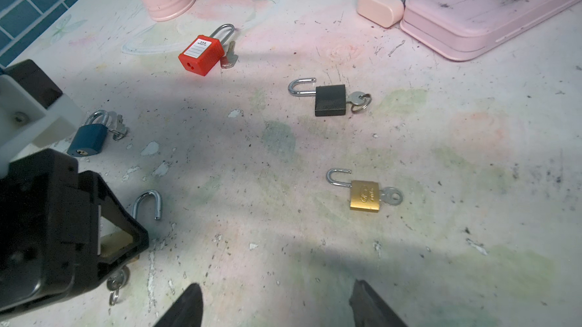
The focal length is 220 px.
Query: If every pixel's x is replaced by image width minus x, does the brass padlock at (367, 196) then sit to the right or left of the heavy padlock at (204, 52)?
Result: Left
Query: Annotating this image, I draw a line starting at the small key at (228, 60) and ending at the gripper. Does it head right or left?
Result: Right
Query: To bring the heavy padlock at (204, 52) and the gripper together by moving only the heavy padlock at (204, 52), which way should it go in the camera view: right or left?
Result: Right
Query: Would pushing the blue padlock at (86, 144) to the right, as seen from the camera, move it toward the small key at (228, 60)?
Result: Yes
Query: A lid slides in horizontally and hides the blue padlock at (86, 144) only after hiding the brass padlock at (367, 196). From which side of the image does it enter: left or right?
Result: Right
Query: In the OpenGL convention, where the camera looks down the negative z axis, which object has the more negative z value, the blue padlock at (86, 144) or the brass padlock at (367, 196)?
Result: The blue padlock
